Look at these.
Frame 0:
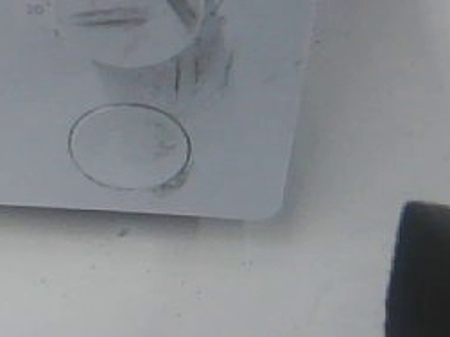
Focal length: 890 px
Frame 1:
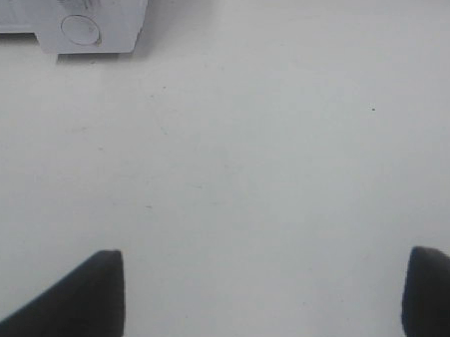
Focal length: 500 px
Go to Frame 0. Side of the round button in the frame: left.
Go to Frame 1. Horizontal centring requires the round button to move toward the right.
